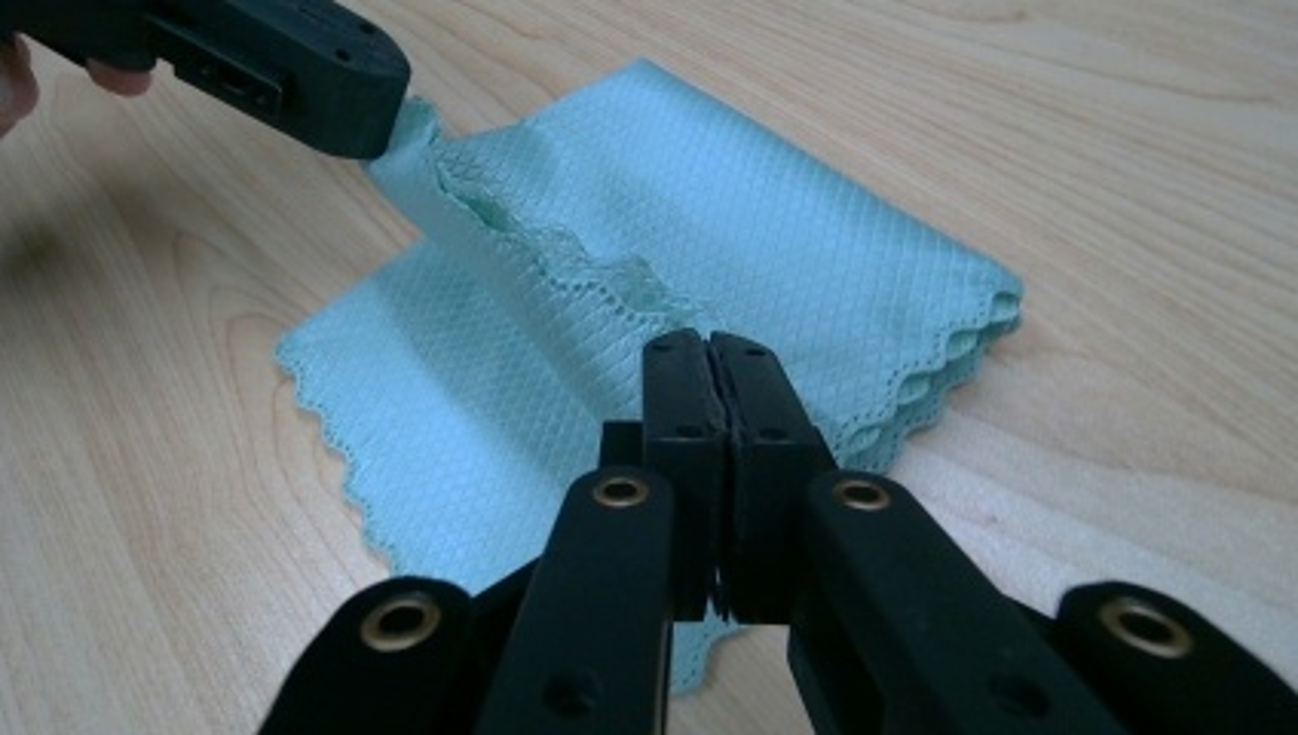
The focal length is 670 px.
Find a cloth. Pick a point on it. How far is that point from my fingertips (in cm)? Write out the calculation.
Where the fingertips would meet: pixel (700, 406), depth ~ 11.2 cm
Cloth: pixel (766, 215), depth ~ 14.1 cm
Forward = object depth - fingertip depth = 14.1 - 11.2 = 2.9 cm
Right of the fingertips ~ 1.6 cm
Down from the fingertips ~ -3.9 cm
Total distance = sqrt(forward**2 + right**2 + down**2) = sqrt(2.9**2 + 1.6**2 + (-3.9)**2) = 5.1 cm
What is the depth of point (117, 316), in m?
0.186
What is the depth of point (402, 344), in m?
0.165
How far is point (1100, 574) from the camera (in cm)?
11.8
